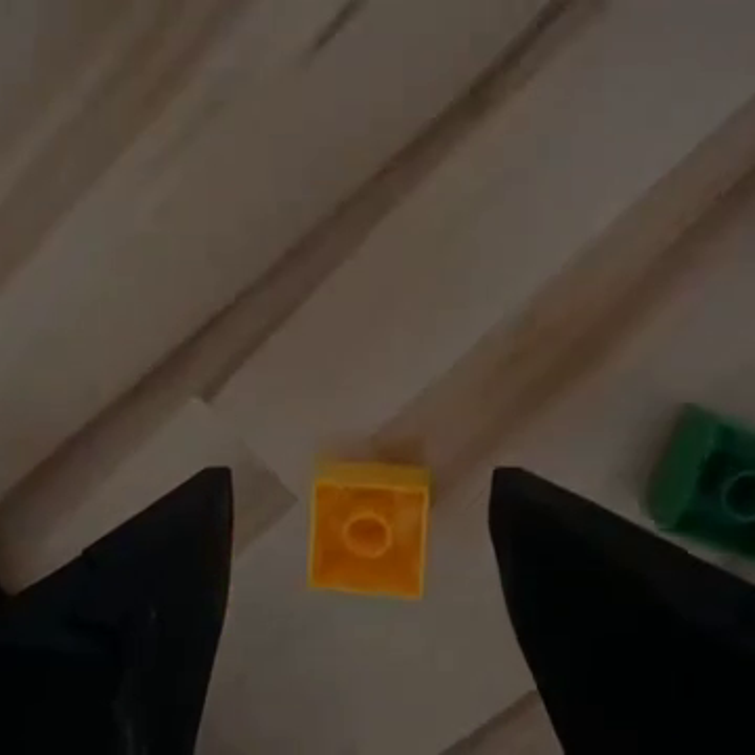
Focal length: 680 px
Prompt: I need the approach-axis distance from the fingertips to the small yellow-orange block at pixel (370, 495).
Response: Estimated 6.8 cm.

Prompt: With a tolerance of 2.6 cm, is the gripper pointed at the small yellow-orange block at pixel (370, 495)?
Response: No.

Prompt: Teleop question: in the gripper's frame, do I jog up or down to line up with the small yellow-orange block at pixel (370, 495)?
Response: You'd move down.

